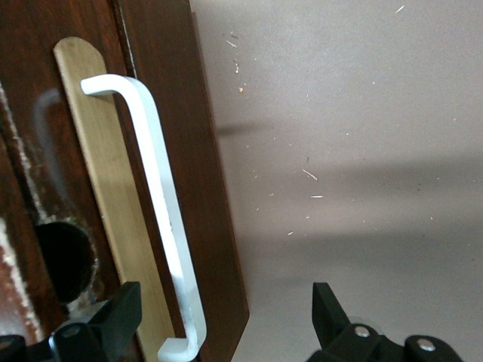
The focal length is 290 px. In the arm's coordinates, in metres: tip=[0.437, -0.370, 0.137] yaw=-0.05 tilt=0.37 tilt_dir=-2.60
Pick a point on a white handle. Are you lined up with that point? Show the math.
White handle: at (176, 350)
Where the gripper would land: (277, 204)
Error right in the picture: about -0.027 m
Error up in the picture: about -0.036 m
Picture right, in the arm's axes = (cos(yaw), sin(yaw)) = (cos(-0.05), sin(-0.05)) = (0.999, -0.050)
Picture up, in the arm's axes = (-sin(yaw), cos(yaw)) = (0.050, 0.999)
Move = error right * picture right + error up * picture up = -0.027 * (0.999, -0.050) + (-0.036) * (0.050, 0.999) = (-0.029, -0.035) m
Goal = tip + move = (0.437, -0.370) + (-0.029, -0.035) = (0.408, -0.405) m
Length of the move = sqrt((-0.029)^2 + (-0.035)^2) = 0.045 m
Lined up (within 0.02 m)? 0.045 >= 0.02, so no
